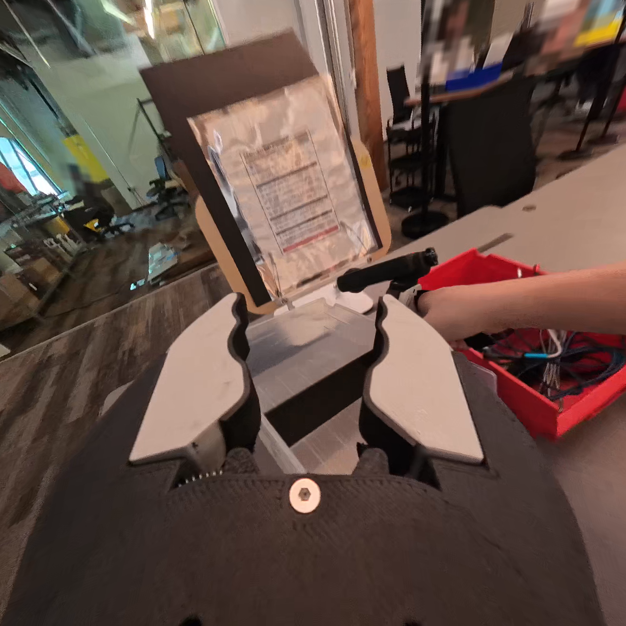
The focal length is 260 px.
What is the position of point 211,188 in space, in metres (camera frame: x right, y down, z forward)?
(-0.165, -0.203, 0.427)

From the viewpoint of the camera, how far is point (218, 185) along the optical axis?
1.404 ft

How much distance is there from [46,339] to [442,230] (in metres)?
3.47

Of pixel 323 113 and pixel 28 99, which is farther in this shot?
pixel 28 99

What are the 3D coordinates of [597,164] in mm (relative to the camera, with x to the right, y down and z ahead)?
(1015, -528, 936)

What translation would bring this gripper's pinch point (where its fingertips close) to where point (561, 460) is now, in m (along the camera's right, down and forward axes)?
(0.316, 0.196, 0.189)

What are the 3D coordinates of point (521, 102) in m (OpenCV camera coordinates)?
(0.778, -0.783, 0.979)

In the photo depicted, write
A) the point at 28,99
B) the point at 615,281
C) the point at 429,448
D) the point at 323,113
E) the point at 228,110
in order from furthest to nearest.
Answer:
the point at 28,99 → the point at 323,113 → the point at 228,110 → the point at 615,281 → the point at 429,448

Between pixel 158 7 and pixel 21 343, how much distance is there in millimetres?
4318

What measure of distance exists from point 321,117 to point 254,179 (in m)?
0.16

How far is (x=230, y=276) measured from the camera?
472mm

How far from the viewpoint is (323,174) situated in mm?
477

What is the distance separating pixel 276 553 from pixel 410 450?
3.6cm

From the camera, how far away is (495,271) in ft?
1.66

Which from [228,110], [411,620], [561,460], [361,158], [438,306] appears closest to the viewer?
[411,620]

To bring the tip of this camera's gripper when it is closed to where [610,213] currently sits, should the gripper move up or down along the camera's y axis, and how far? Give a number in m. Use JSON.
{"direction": "up", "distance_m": 0.263}

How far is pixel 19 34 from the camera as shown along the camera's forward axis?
13.088 feet

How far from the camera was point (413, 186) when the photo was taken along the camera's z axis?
8.823 ft

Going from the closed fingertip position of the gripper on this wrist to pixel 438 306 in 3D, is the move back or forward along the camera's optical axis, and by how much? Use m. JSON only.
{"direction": "forward", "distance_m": 0.127}

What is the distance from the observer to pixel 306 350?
0.57 m

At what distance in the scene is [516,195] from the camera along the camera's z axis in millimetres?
1074

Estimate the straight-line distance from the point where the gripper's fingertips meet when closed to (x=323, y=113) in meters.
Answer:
0.45

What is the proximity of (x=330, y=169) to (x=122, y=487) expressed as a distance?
1.719ft

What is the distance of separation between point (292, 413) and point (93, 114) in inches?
277.06

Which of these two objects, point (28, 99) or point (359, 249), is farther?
point (28, 99)

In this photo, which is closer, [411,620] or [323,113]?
[411,620]

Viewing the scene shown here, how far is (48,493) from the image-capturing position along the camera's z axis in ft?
4.22
